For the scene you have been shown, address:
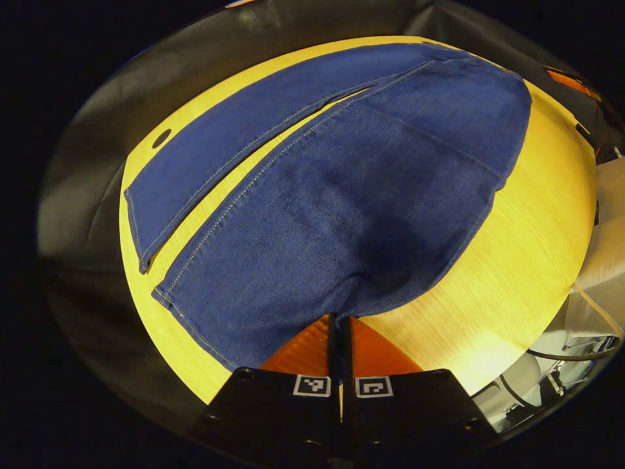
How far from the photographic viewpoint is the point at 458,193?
0.425 ft

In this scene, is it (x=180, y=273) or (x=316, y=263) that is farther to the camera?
(x=180, y=273)

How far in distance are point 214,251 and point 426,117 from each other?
24.8cm

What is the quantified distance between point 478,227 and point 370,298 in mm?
103

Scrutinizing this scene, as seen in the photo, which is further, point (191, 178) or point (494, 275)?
point (191, 178)

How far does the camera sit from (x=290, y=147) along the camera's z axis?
0.182 meters

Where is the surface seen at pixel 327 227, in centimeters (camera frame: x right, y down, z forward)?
(1.0, -0.6, 15.0)

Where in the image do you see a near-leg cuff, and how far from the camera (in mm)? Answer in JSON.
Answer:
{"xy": [240, 319], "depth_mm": 146}

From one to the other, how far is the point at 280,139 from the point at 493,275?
24.5cm

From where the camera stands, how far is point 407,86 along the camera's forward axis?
0.572ft

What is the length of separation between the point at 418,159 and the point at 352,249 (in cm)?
10.2

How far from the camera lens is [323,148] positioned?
0.171m

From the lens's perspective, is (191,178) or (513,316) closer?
(513,316)

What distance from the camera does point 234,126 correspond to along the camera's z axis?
22.5 centimetres

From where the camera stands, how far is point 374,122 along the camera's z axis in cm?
16.7

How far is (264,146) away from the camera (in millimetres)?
201

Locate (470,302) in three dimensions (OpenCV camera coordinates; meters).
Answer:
(0.114, 0.057, 0.113)

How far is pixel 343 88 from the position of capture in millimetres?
199
